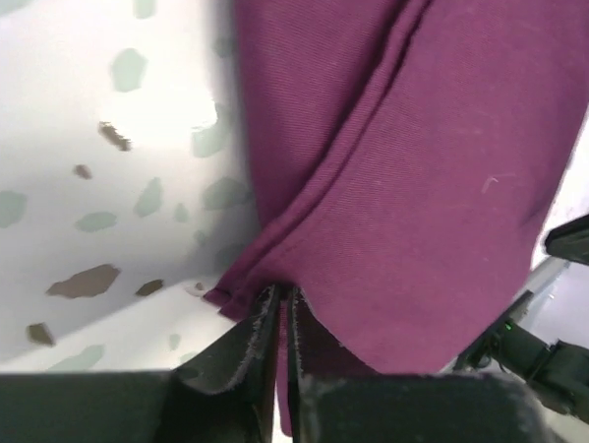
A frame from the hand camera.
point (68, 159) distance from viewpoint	107 mm
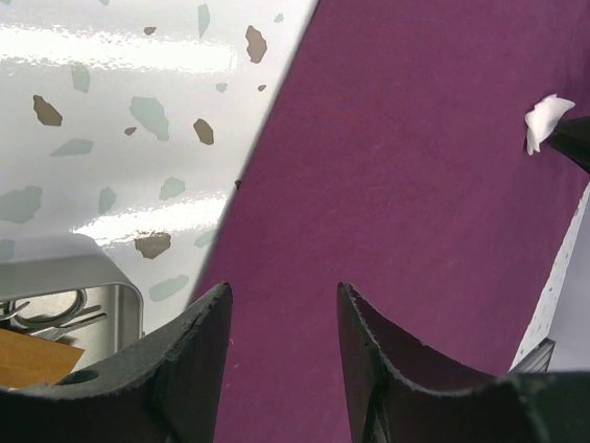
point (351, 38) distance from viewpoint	235 mm
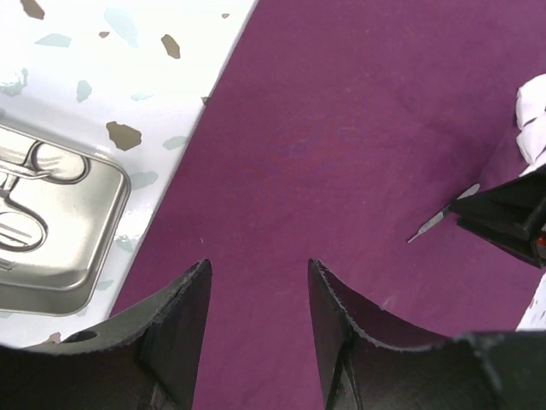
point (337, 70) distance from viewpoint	246 mm
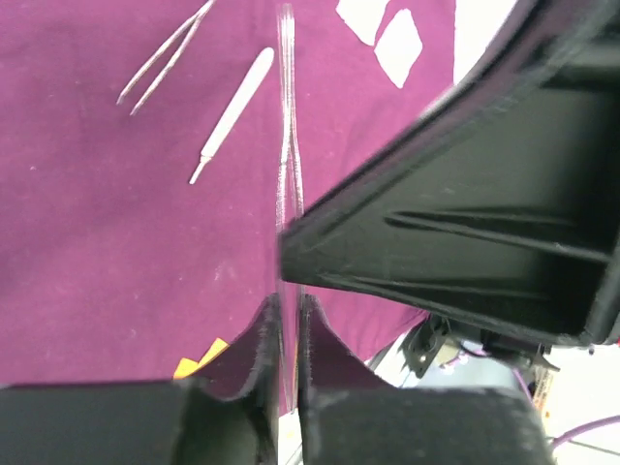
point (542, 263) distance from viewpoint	93 mm
